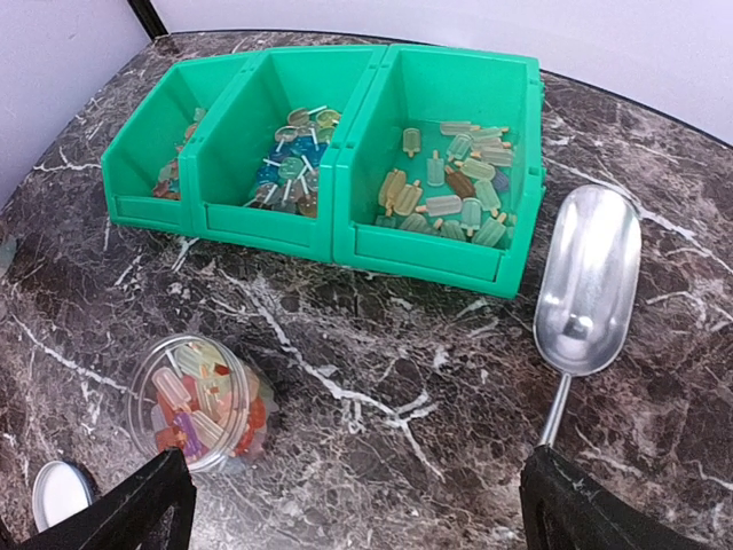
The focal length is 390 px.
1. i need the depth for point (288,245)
10.5 in
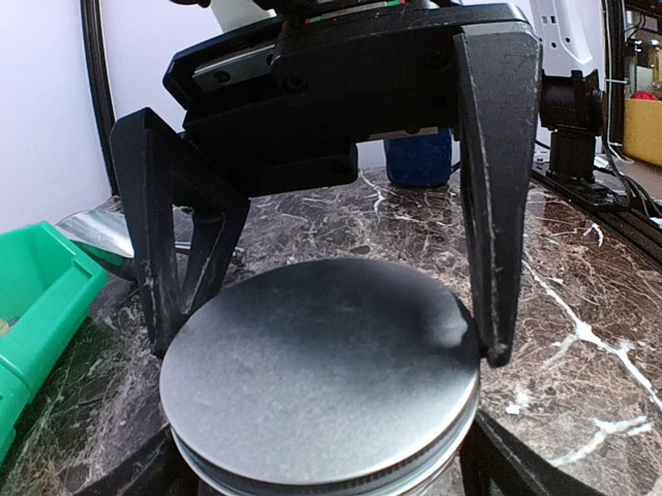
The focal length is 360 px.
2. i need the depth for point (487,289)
2.7 in
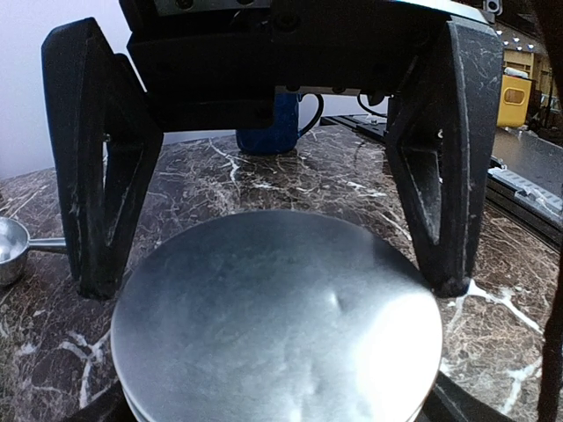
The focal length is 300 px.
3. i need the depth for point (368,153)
15.1 in
